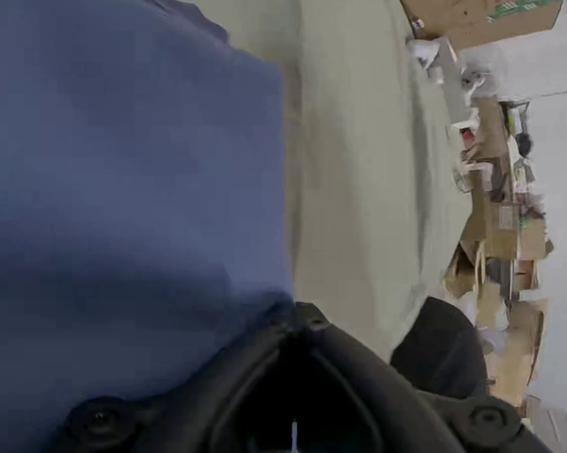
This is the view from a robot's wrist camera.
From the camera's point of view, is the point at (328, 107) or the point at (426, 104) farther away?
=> the point at (426, 104)
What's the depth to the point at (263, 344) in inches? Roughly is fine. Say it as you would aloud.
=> three inches
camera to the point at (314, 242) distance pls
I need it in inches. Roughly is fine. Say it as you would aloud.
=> seven inches
